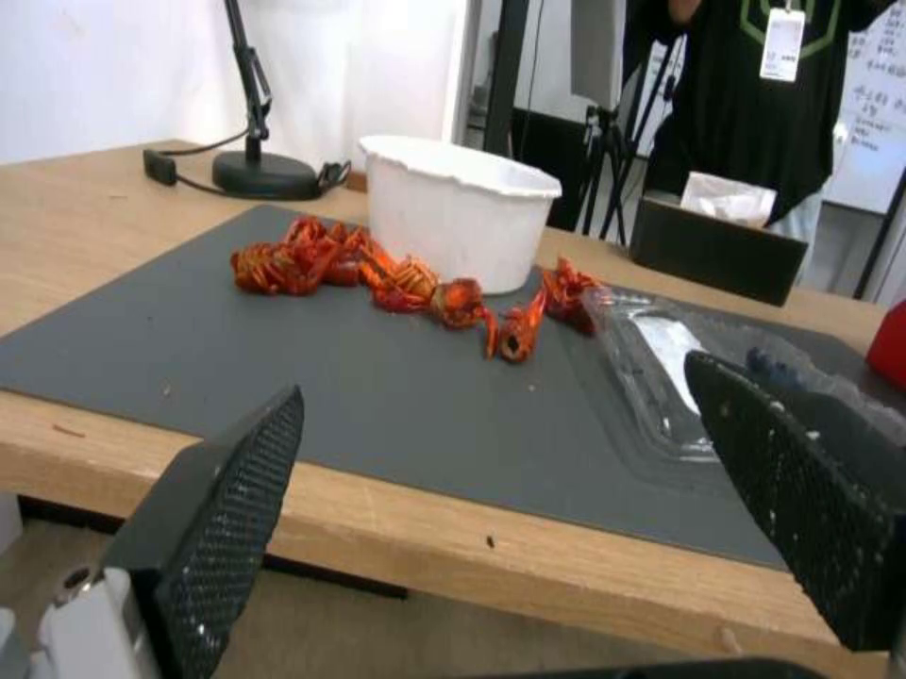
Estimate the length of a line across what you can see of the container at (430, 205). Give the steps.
Actual size ≈ 18.5 cm
Edges: (368, 187), (539, 238)
Size in pixels = √((539 − 368)² + (238 − 187)²) = 178 px
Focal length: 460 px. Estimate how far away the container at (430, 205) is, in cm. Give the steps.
Depth = focal length × actual size ÷ size in pixels = 460 × 18.5 ÷ 178 = 47.8 cm
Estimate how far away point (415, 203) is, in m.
0.45
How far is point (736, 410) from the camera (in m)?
0.10
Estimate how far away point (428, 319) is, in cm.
41.3
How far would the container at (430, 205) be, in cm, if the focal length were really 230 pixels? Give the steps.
Depth = focal length × actual size ÷ size in pixels = 230 × 18.5 ÷ 178 = 23.9 cm
